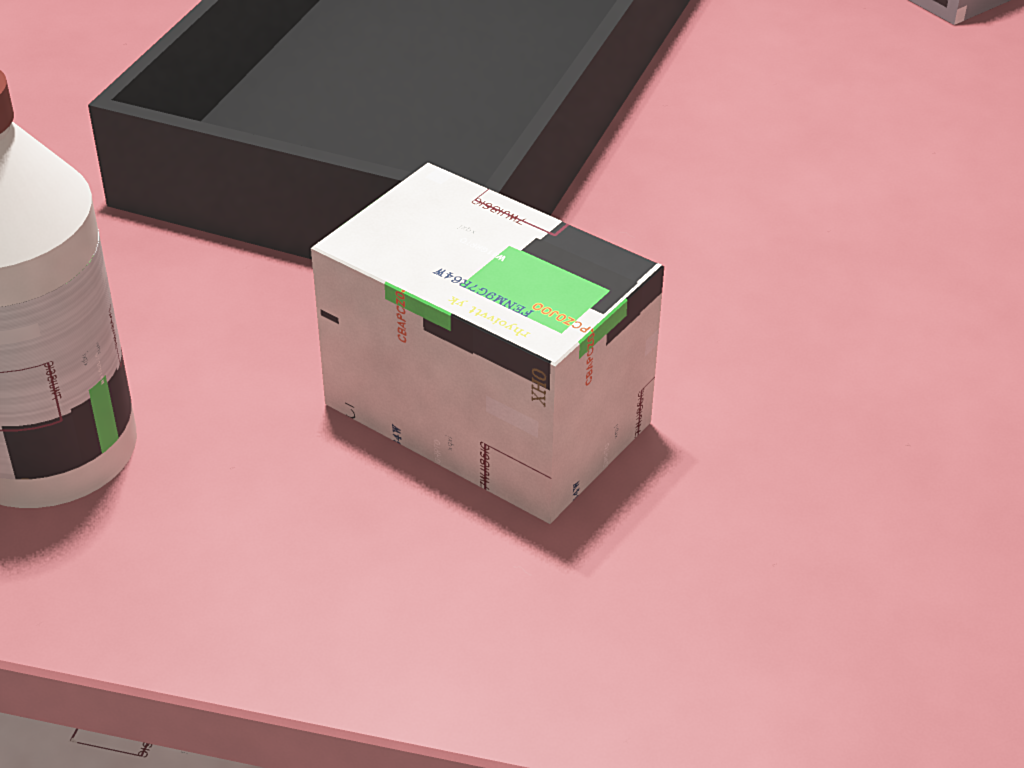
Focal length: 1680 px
| the box @ (488,337) distance from viewpoint | 22.9 inches. |
| the spot at (474,17)/the spot at (32,186) farther from lens | The spot at (474,17). |
| closest to lens, the spot at (351,373) or the spot at (77,126) | The spot at (351,373). |
| the spot at (389,179) z distance from camera | 27.3 inches. |
| more distant of the spot at (633,327) / the spot at (480,141) | The spot at (480,141). |
